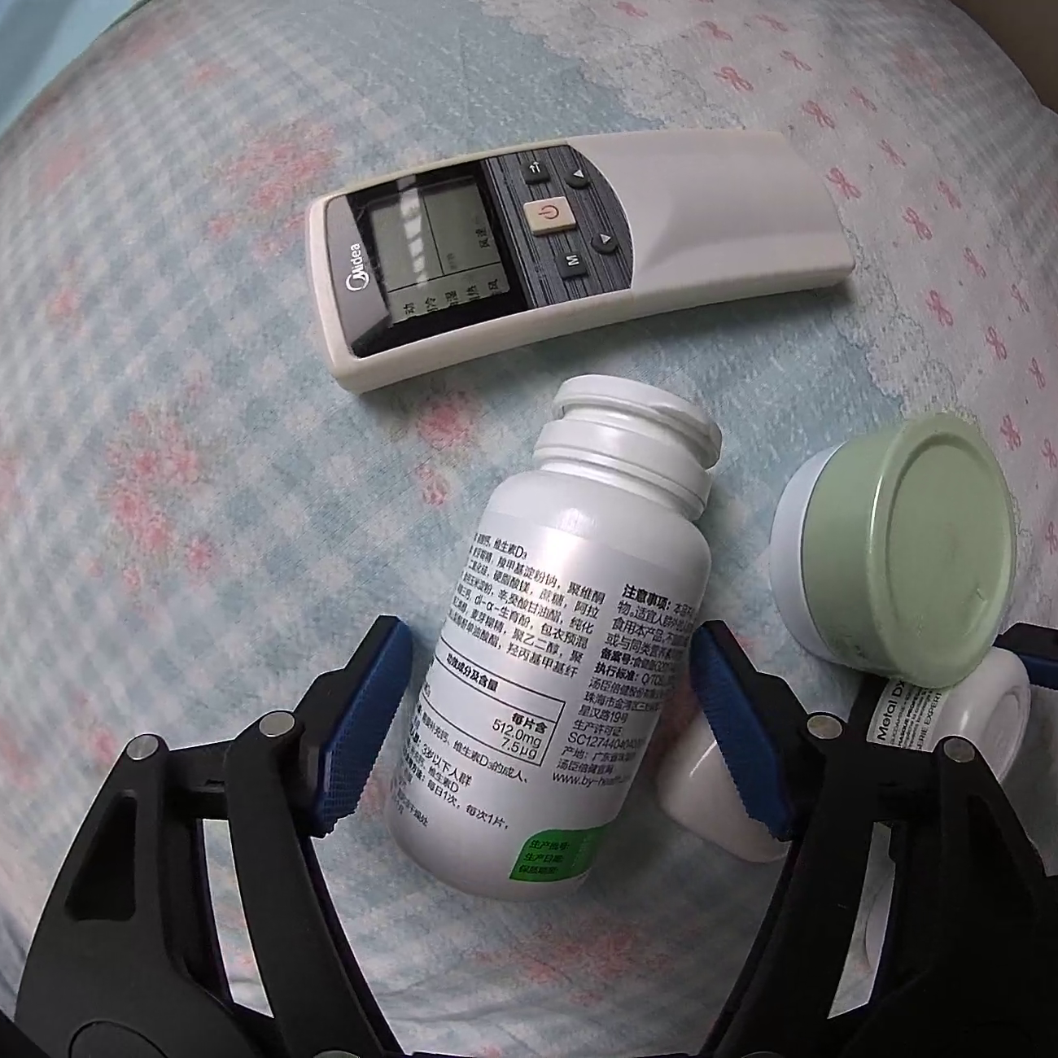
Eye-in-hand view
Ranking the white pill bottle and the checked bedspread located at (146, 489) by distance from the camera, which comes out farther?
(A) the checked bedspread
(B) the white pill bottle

(A) the checked bedspread

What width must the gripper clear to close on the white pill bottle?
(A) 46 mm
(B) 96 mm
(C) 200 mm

(A) 46 mm

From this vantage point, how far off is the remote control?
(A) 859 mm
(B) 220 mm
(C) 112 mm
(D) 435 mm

(C) 112 mm

